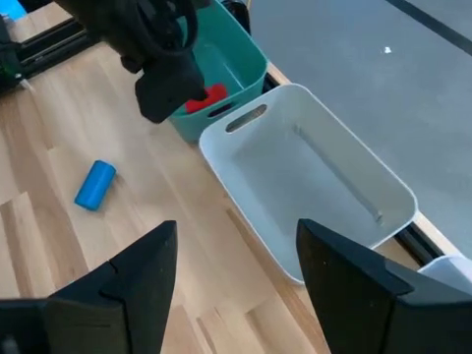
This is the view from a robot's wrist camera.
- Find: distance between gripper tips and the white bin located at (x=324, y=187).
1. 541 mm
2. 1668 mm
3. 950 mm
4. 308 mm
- 4
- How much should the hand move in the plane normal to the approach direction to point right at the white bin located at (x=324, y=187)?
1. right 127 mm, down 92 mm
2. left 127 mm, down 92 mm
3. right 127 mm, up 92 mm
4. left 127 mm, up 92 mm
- 1
